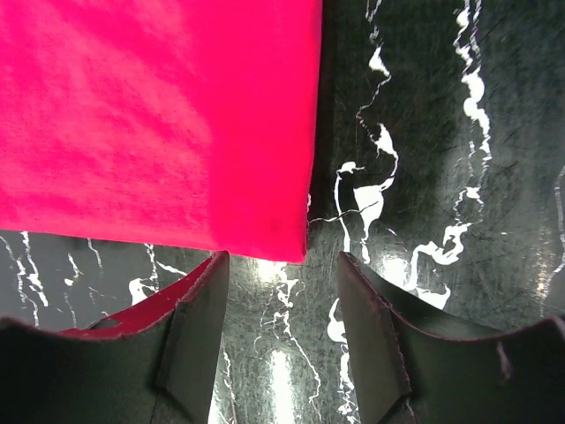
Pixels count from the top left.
> Could you estimate how far pixel 352,342 is from the camera in cm? Round it. Format: JSON
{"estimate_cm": 12}
> Pixel 453,293 or pixel 178,259: which one is nearer the camera? Format: JSON
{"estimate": "pixel 453,293"}
> Straight-line distance, pixel 178,259 to pixel 320,357 in cm? Round it. Format: JSON
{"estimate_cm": 10}
> Am I right that pixel 320,357 is closer to the camera than pixel 471,214, or not? Format: JSON
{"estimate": false}
